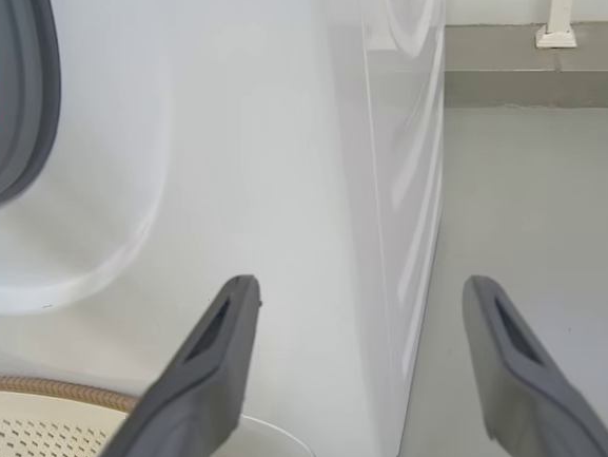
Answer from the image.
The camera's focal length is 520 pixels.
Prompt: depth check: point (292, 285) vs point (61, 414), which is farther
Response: Point (61, 414)

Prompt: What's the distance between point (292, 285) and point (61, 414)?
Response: 11.1 inches

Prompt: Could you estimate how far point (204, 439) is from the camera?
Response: 2.9 inches

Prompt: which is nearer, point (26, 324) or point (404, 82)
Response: Point (404, 82)

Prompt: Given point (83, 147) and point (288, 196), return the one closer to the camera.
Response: Point (288, 196)

